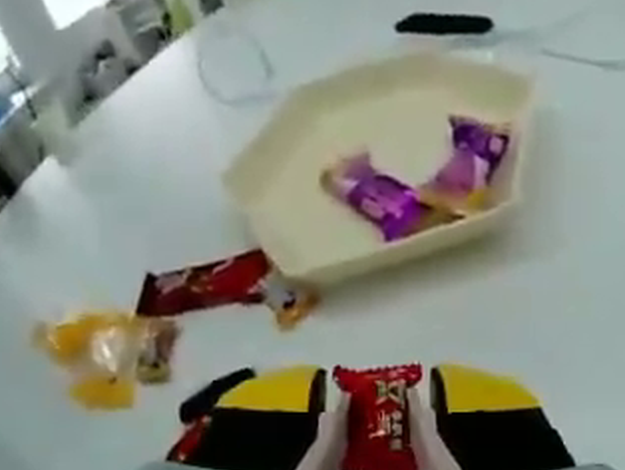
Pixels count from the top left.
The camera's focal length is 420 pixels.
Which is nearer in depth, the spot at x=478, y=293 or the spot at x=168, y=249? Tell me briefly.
Should be the spot at x=478, y=293.
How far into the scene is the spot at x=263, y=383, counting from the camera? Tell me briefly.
3.8 in from the camera.
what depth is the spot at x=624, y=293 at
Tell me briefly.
It's 6.1 in away.
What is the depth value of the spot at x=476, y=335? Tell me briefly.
Looks like 7.1 in.
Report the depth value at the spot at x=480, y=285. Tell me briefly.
Depth: 7.7 in.
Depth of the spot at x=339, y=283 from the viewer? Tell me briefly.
Looks like 9.2 in.
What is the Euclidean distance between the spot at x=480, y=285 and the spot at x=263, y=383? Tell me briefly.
Roughly 5.3 in in a straight line.
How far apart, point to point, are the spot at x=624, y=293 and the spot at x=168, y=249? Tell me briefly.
Roughly 11.9 in in a straight line.
